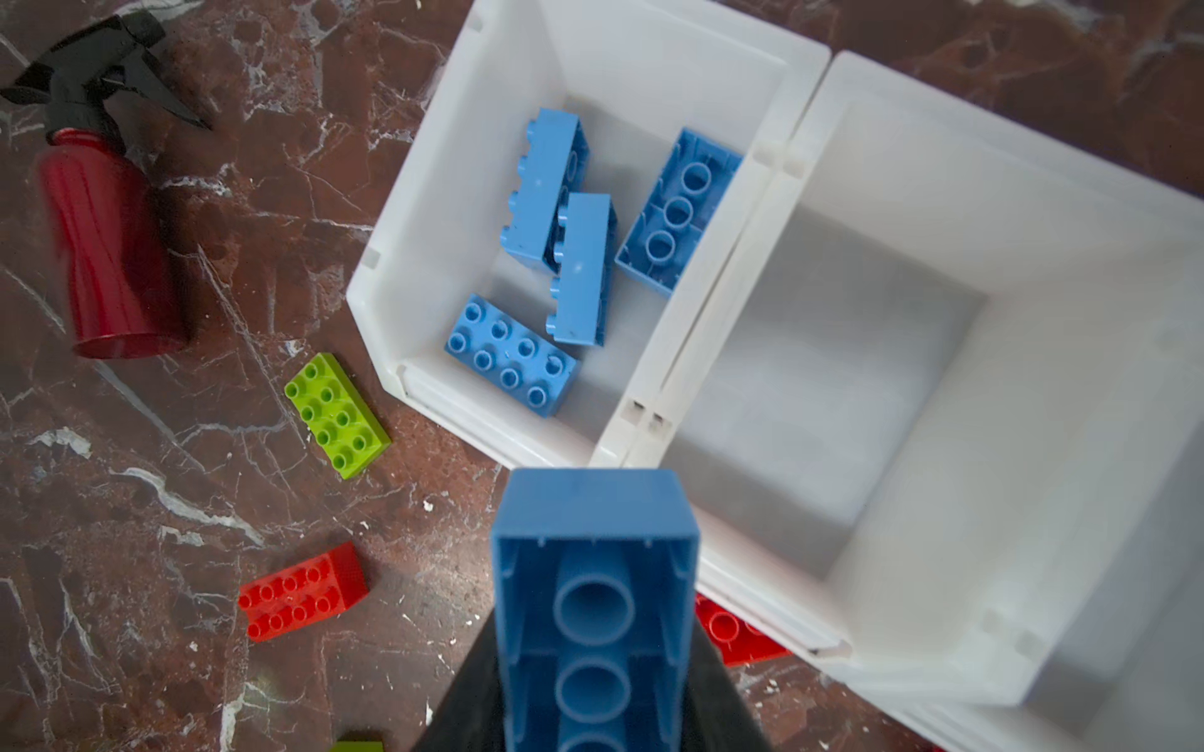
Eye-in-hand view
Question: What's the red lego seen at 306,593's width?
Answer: roughly 3 cm

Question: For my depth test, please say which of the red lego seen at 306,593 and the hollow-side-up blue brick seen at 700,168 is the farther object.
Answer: The more distant is the red lego.

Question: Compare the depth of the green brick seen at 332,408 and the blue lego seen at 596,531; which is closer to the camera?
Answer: The blue lego, it seems.

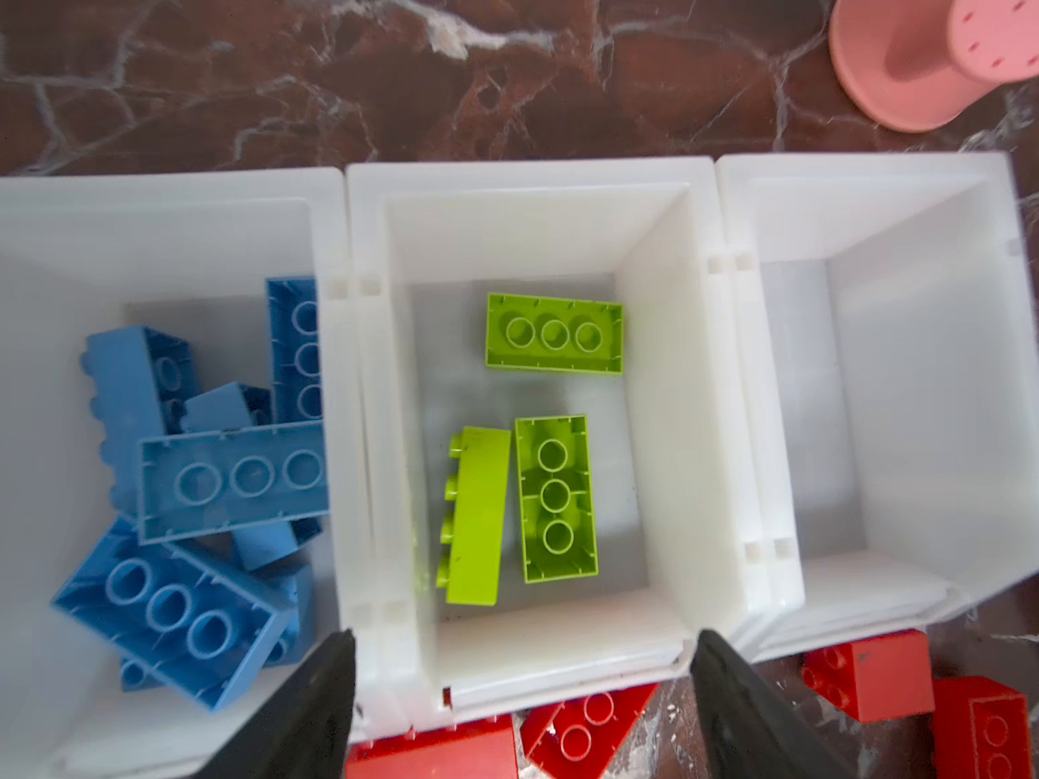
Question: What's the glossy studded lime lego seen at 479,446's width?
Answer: roughly 2 cm

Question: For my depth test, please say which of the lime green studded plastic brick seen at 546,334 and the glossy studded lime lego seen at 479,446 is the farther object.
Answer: The more distant is the lime green studded plastic brick.

